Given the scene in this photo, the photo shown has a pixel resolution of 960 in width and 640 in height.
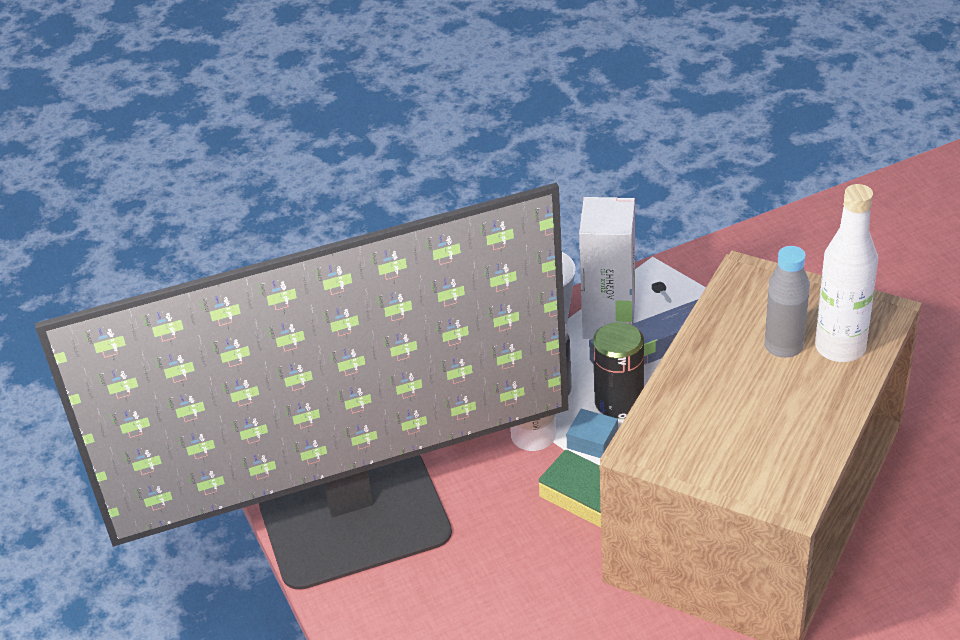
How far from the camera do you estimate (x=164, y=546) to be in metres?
2.844

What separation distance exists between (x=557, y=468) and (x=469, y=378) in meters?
0.189

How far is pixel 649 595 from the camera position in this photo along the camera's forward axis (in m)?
1.909

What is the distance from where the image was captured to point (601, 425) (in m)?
2.088

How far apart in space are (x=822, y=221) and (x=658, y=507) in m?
0.774

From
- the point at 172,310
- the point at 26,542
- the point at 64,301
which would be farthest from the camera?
the point at 64,301

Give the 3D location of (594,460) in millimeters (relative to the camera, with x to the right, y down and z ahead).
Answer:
(149, 183, 2082)

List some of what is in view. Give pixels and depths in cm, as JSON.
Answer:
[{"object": "can", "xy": [617, 368], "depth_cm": 206.4}, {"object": "block", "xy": [591, 433], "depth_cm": 207.9}]

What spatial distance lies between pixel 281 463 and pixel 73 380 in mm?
296

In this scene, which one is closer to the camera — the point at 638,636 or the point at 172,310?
the point at 172,310

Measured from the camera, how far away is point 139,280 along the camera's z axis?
133.10 inches

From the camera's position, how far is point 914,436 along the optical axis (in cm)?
207.6

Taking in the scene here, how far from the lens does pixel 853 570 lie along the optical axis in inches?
75.83

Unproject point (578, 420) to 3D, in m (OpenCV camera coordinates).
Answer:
(0.129, 0.132, 2.098)

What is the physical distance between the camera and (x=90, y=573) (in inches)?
110.64

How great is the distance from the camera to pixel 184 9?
416.2 cm

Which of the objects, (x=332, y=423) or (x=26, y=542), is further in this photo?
(x=26, y=542)

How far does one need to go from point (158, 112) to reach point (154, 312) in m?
2.214
